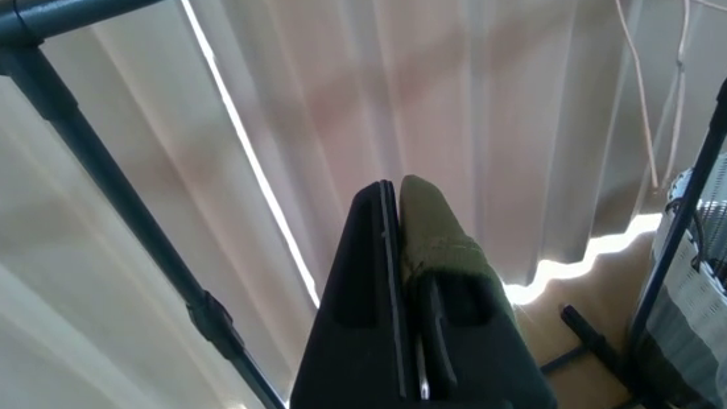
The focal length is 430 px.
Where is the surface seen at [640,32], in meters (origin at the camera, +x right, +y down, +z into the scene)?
(0.530, -0.330, 0.821)

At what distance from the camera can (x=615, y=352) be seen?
104.4cm

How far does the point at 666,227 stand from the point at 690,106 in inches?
15.96

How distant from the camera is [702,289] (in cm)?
71.7

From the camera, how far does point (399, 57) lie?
650mm

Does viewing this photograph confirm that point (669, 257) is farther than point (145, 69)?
Yes

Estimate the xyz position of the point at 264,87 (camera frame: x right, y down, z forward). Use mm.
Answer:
(-135, -159, 583)

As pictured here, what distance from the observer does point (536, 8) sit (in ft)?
2.281

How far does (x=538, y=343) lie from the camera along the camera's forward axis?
1.125 metres

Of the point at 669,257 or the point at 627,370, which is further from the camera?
the point at 627,370

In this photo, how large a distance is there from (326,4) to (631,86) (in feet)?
2.285

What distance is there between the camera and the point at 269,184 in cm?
65.7

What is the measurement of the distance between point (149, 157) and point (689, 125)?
1.204 m

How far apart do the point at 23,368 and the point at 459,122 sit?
2.918 feet

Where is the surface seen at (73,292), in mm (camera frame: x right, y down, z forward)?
(-469, 142, 681)

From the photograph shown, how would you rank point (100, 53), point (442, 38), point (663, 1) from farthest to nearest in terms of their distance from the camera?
1. point (663, 1)
2. point (442, 38)
3. point (100, 53)

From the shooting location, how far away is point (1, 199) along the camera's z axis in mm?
563

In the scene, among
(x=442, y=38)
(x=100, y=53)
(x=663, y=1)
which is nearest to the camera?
(x=100, y=53)

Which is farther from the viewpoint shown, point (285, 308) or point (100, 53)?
point (285, 308)

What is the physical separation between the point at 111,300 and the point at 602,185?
3.633ft

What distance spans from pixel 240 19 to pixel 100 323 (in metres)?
0.575

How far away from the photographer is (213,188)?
648 millimetres

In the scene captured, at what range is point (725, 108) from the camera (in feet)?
1.817
